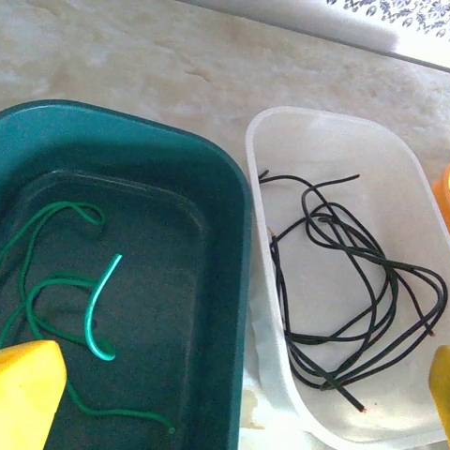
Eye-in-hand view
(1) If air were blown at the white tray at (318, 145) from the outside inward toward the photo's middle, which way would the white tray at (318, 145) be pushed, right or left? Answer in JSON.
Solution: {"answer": "left"}
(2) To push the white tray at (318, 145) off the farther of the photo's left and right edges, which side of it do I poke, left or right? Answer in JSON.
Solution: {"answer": "right"}
